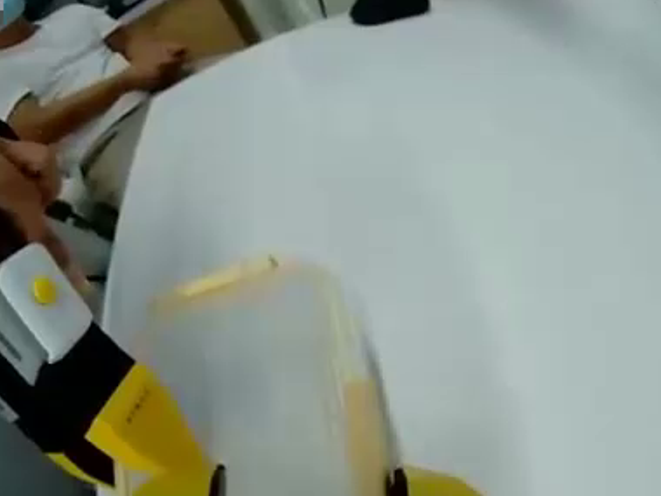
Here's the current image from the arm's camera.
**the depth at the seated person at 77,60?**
68.3 centimeters

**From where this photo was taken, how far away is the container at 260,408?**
19.3 centimeters

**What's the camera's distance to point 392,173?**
25.4 centimeters

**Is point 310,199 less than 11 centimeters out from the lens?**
No

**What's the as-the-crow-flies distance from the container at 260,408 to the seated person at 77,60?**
96.3 centimeters

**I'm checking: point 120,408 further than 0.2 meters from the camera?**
No

